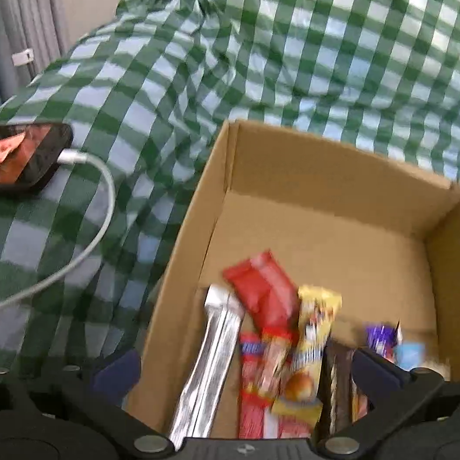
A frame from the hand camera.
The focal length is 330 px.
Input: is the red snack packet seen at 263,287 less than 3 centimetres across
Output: no
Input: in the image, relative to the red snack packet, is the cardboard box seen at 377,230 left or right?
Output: right
